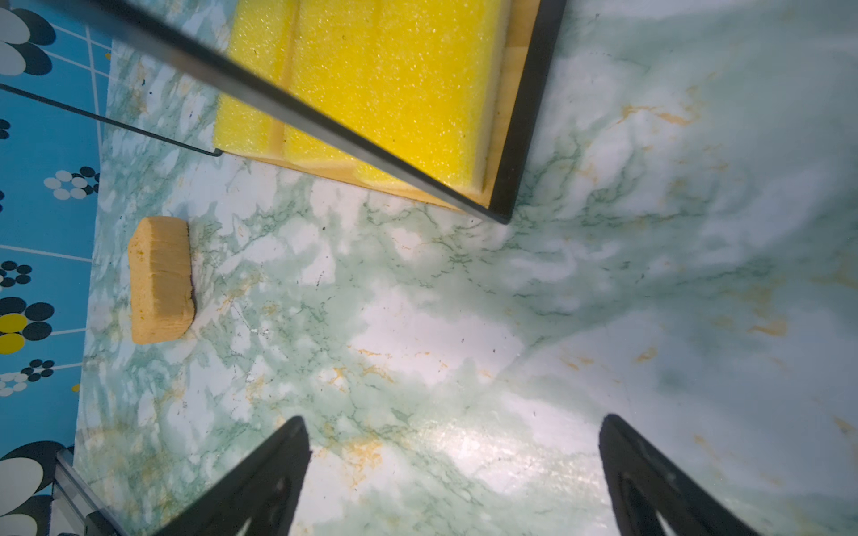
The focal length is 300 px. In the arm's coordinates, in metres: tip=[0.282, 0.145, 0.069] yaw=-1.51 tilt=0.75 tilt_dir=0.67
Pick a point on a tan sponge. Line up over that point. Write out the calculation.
Tan sponge: pixel (159, 246)
Where the gripper would land: (506, 384)
Gap right in the picture ≈ -0.347 m
Gap up in the picture ≈ 0.088 m
Picture right, in the arm's axes = (cos(yaw), sin(yaw)) = (cos(-1.51), sin(-1.51)) = (0.061, -0.998)
Picture up, in the arm's axes = (-sin(yaw), cos(yaw)) = (0.998, 0.061)
Move = gap right * picture right + gap up * picture up = -0.347 * (0.061, -0.998) + 0.088 * (0.998, 0.061) = (0.067, 0.352) m
Goal = tip + move = (0.282, 0.145) + (0.067, 0.352) = (0.349, 0.497) m
Length of the move = sqrt(0.067^2 + 0.352^2) = 0.358 m
Lined up already (within 0.02 m)? 0.358 >= 0.02, so no
